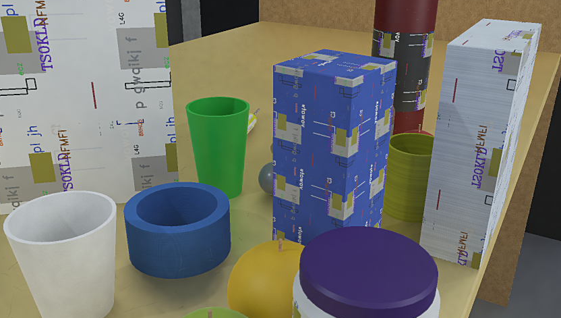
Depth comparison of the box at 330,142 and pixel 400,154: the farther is pixel 400,154.
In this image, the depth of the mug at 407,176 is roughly 54.4 cm.
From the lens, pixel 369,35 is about 151.3 cm away.
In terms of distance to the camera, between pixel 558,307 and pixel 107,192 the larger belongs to pixel 558,307.
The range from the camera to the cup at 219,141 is 56.6 cm.
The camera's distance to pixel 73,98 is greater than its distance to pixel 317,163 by 14.5 cm.
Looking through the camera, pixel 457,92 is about 43.8 cm away.
